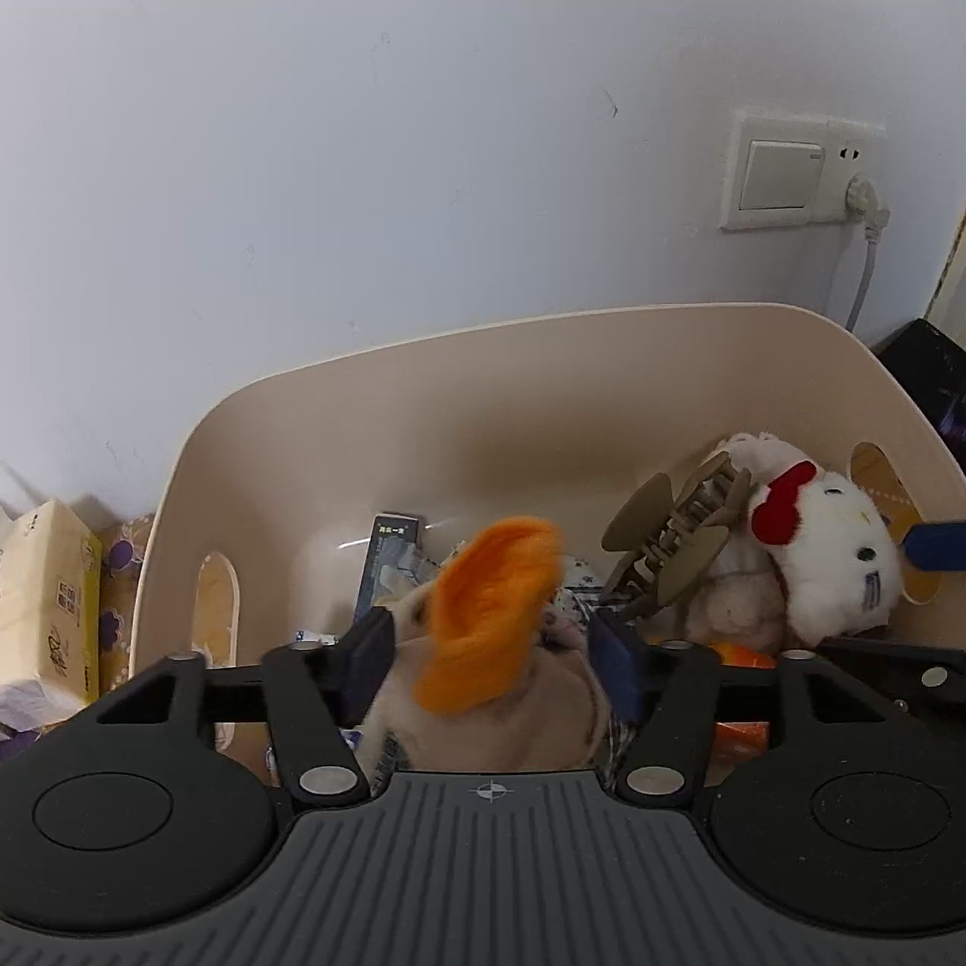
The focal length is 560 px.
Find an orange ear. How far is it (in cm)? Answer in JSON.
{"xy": [487, 602], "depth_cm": 14.2}
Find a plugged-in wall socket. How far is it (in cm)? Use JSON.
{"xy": [793, 166], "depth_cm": 28.7}
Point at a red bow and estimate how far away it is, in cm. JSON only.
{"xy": [776, 518], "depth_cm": 19.1}
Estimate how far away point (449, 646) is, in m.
0.135
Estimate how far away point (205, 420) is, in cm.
20.2
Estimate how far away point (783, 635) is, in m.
0.199
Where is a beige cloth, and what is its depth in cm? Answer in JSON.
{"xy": [545, 726], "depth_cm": 15.4}
